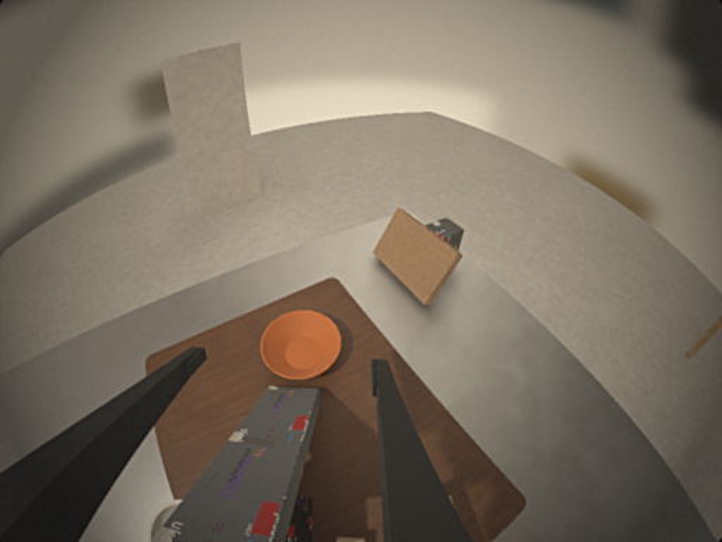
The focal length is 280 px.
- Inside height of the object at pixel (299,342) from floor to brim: 2.5 cm
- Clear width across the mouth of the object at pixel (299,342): 9.3 cm
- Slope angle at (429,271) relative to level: 59°
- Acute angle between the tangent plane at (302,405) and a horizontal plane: 45°
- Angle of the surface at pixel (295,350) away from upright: 89°
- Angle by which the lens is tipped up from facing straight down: 46°
